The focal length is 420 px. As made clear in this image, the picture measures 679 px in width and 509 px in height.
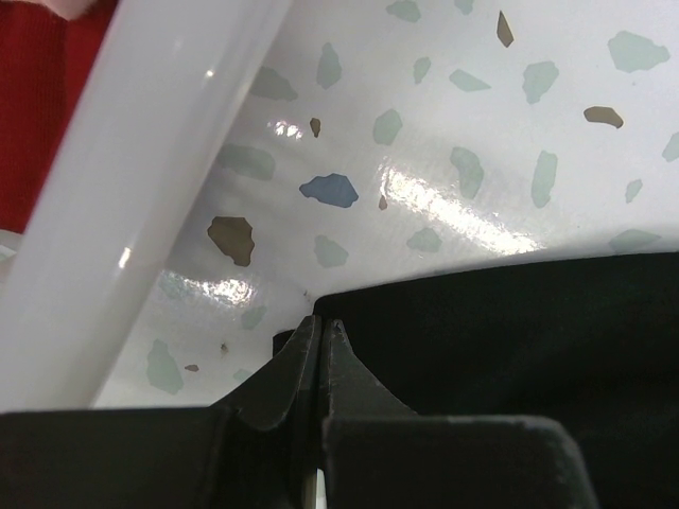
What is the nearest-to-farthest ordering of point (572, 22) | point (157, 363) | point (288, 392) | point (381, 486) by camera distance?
point (381, 486), point (288, 392), point (572, 22), point (157, 363)

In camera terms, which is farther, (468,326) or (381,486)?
(468,326)

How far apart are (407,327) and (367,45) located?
0.324 ft

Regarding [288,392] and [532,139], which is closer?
[288,392]

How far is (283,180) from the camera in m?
0.143

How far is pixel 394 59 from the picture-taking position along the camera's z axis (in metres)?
0.136

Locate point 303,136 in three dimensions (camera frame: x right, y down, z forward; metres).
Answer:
(-0.014, -0.041, 0.140)

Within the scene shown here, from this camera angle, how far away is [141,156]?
1.57 inches

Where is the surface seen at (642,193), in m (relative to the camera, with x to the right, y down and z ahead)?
(0.106, -0.023, 0.146)

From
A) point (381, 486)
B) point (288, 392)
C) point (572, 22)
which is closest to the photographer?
point (381, 486)

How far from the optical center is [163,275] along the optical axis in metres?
0.150

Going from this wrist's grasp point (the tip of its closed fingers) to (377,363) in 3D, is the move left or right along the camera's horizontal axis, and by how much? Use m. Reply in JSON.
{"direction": "right", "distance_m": 0.020}

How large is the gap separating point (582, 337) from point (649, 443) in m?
0.052

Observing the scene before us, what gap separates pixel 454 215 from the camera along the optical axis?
5.79 inches

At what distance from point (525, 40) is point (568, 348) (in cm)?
11.0

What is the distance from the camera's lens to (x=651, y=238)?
5.89 inches

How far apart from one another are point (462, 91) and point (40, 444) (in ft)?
0.466

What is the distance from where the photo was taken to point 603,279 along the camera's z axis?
5.94 inches

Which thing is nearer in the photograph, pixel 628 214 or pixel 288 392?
pixel 288 392

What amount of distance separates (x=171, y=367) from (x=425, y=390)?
3.86 inches

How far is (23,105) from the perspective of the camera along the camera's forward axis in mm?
93

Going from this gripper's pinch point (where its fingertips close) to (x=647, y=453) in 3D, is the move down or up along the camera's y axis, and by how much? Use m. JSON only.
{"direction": "down", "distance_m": 0.052}

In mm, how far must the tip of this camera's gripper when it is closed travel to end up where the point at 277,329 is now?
19

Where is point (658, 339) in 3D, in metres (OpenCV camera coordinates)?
(0.118, 0.031, 0.155)

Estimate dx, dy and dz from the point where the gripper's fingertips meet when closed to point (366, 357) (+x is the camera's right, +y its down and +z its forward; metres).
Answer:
(0.016, 0.013, 0.008)

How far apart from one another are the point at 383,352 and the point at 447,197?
62 millimetres

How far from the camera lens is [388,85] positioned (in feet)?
0.450
